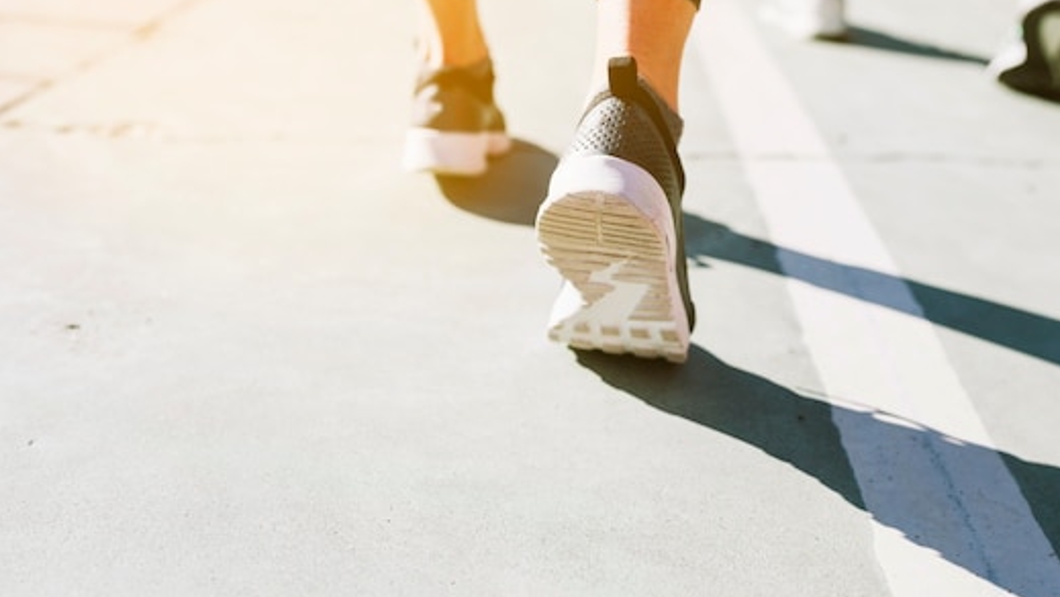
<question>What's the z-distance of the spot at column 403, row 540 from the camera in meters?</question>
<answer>1.18 m</answer>
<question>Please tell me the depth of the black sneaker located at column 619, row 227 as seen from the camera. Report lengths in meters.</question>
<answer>1.24 m</answer>
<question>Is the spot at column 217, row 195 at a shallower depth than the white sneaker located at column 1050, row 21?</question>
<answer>Yes</answer>
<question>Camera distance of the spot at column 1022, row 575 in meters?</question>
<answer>1.20 m</answer>
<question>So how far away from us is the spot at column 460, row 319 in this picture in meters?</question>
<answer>1.41 m</answer>
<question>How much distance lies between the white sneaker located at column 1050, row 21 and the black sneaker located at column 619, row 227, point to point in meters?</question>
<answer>0.92 m</answer>
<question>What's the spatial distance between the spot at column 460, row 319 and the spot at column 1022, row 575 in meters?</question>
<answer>0.49 m</answer>
